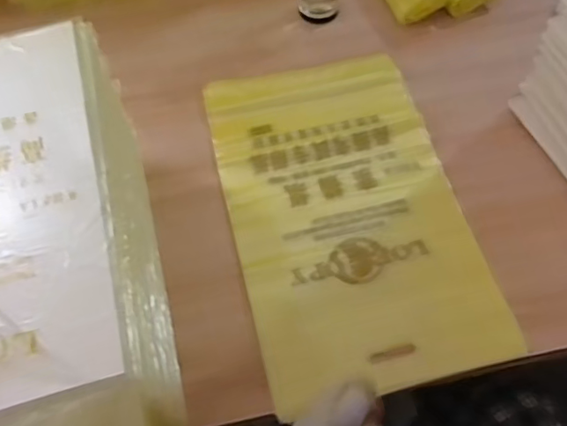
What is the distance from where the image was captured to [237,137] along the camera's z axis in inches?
30.32

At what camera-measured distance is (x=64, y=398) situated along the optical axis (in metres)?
0.365

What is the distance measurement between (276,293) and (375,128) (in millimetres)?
277

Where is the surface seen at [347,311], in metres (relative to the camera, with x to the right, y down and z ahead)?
(0.074, 0.114, 0.626)

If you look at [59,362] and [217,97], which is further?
[217,97]

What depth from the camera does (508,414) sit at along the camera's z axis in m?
0.641

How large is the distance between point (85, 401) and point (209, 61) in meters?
0.602

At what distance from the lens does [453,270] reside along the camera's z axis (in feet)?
2.088

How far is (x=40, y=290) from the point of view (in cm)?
40.2

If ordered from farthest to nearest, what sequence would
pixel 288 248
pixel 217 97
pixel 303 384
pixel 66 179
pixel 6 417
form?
pixel 217 97, pixel 288 248, pixel 303 384, pixel 66 179, pixel 6 417

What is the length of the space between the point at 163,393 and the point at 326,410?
0.150 m

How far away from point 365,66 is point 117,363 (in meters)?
0.605

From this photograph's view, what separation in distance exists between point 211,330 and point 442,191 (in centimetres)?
34.2

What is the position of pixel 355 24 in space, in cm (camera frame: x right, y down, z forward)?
(11.8, -30.9, 88.8)

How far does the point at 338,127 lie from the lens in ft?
2.512

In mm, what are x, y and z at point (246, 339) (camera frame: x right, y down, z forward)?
(-43, 145, 619)

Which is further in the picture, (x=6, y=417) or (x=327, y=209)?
(x=327, y=209)

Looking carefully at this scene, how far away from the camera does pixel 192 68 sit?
833 millimetres

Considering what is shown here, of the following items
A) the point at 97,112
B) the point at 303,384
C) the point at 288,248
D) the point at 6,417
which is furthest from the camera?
the point at 288,248

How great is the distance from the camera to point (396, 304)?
0.626 metres

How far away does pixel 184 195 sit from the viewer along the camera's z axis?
2.394 feet

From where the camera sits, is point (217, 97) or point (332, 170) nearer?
point (332, 170)

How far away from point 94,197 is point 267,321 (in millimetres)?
267
